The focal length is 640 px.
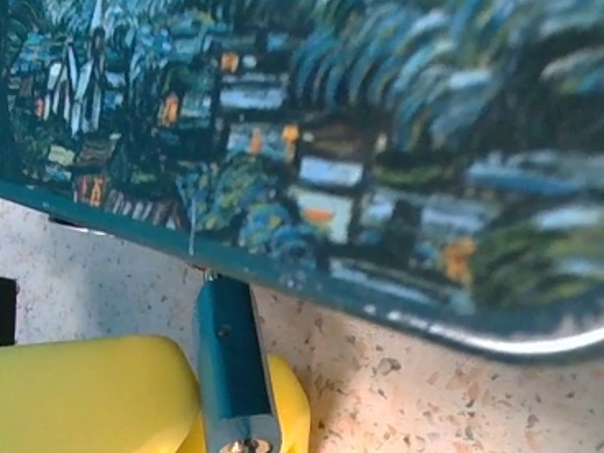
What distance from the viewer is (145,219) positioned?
7.0cm

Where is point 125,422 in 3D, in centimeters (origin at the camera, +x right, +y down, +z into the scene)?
(-2.6, 2.9, 9.2)

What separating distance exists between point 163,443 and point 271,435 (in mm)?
17

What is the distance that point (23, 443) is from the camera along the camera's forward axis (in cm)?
8.6

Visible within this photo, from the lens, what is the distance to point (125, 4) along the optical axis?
0.254 feet

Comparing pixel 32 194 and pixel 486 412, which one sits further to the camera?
pixel 486 412

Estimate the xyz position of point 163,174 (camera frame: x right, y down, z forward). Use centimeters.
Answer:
(-1.5, -0.5, 6.9)

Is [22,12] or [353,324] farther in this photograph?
[353,324]

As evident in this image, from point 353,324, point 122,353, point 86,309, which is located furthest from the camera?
point 86,309

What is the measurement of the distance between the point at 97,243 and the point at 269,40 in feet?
0.640

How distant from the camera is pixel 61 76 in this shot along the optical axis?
0.295ft

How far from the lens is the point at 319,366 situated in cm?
15.0

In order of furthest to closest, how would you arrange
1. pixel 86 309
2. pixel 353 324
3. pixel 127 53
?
pixel 86 309
pixel 353 324
pixel 127 53

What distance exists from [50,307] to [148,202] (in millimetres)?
220

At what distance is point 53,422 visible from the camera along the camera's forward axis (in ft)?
0.293

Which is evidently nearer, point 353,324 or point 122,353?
point 122,353

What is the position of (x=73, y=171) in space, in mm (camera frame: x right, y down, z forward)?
(-30, -7, 84)

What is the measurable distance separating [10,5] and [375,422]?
0.348 feet

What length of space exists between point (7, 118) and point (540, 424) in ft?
0.342

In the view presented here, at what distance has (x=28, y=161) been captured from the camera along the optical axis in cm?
9.7

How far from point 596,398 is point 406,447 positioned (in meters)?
0.040

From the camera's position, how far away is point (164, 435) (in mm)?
93

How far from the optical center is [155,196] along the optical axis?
0.227 ft
